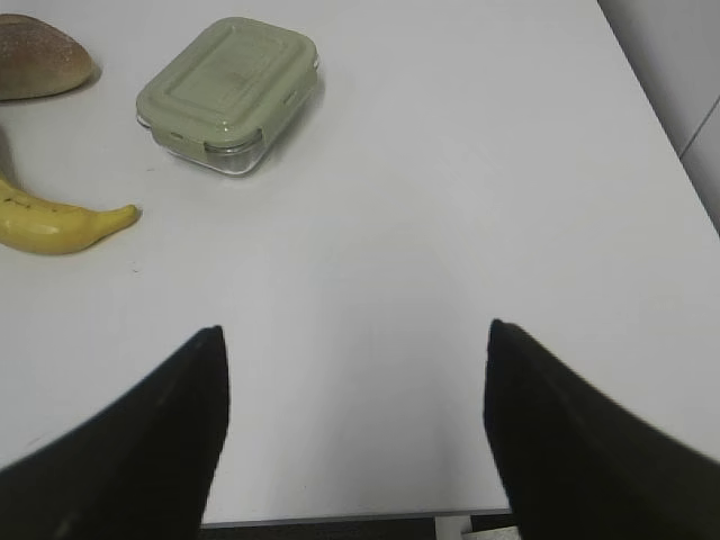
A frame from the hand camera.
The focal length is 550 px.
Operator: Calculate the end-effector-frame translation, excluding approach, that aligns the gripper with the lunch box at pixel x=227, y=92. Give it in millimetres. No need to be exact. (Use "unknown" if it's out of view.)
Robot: Left by 92 millimeters; up by 8 millimeters.
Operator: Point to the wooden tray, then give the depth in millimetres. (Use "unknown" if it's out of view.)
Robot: unknown
